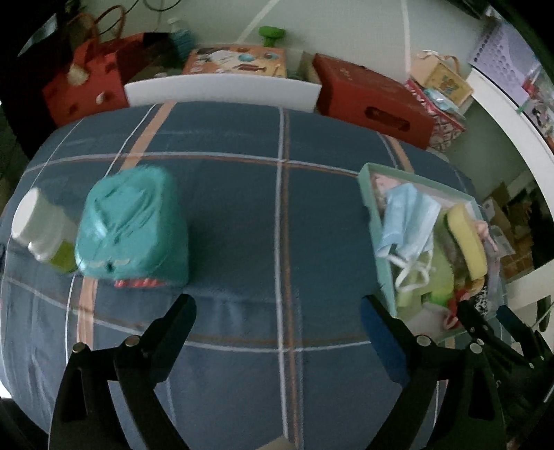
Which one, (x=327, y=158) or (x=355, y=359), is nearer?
(x=355, y=359)

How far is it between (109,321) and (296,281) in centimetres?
18.9

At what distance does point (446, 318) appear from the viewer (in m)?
0.188

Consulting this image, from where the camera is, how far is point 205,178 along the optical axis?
0.227 m

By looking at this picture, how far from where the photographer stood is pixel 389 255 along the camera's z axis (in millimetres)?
183

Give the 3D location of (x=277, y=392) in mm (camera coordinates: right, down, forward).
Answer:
(1, 132, 148)

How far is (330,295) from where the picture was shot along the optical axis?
0.193 meters

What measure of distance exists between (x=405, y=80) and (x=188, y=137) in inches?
28.95

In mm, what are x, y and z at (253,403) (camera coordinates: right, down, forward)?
(-19, 141, 141)

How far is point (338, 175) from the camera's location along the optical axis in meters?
0.263

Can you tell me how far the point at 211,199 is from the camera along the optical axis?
21.6 cm

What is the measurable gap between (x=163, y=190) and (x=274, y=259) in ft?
0.383

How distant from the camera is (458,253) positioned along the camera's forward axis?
0.729ft

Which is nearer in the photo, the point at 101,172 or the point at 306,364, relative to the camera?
the point at 306,364

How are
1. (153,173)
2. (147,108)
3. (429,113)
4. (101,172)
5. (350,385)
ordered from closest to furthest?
(153,173), (350,385), (101,172), (147,108), (429,113)

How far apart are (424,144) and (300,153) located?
45.4cm

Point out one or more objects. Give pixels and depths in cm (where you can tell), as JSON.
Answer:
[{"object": "tray", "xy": [368, 204], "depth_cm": 23.0}, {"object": "checked bedcover", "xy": [235, 207], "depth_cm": 21.7}, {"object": "white-capped bottle", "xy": [37, 225]}, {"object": "teal pack", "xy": [133, 225], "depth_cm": 10.8}]

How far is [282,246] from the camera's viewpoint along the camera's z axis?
0.206 metres
